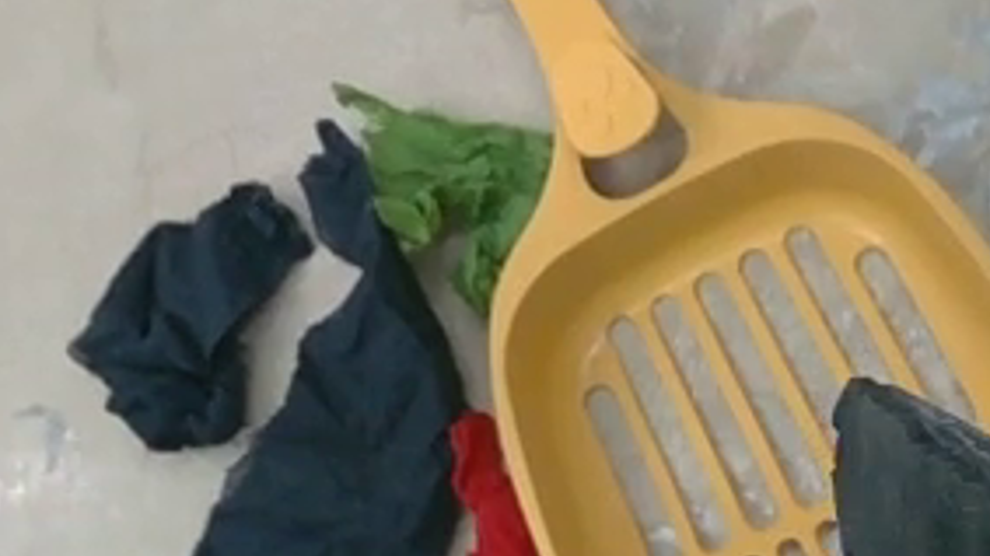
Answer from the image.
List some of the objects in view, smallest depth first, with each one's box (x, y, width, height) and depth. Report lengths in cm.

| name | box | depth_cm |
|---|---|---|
| green crumpled cloth | [332, 84, 221, 231] | 35.3 |
| black cloth | [70, 182, 241, 269] | 36.9 |

